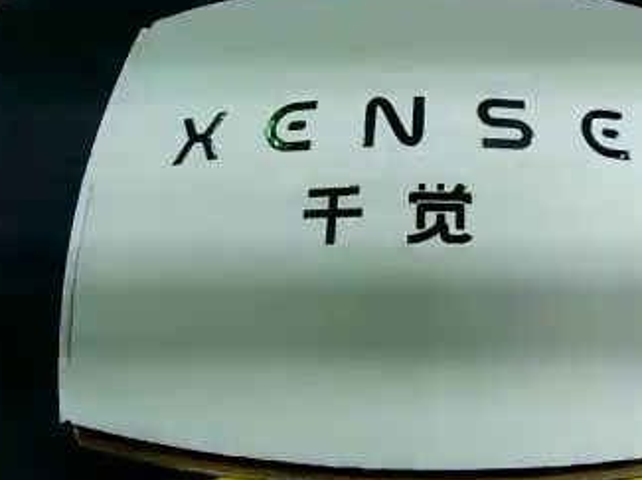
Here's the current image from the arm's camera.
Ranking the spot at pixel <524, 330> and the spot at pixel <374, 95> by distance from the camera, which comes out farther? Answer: spot at pixel <374, 95>
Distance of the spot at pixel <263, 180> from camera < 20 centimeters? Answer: Yes
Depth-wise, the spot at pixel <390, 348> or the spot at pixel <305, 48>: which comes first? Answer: spot at pixel <390, 348>
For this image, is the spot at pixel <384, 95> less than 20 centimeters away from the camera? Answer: Yes
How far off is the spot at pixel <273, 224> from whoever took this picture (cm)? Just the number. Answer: 9.6
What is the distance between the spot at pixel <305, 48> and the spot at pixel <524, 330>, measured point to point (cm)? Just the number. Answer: 9.3
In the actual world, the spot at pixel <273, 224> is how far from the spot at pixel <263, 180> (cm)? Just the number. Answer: 1.2
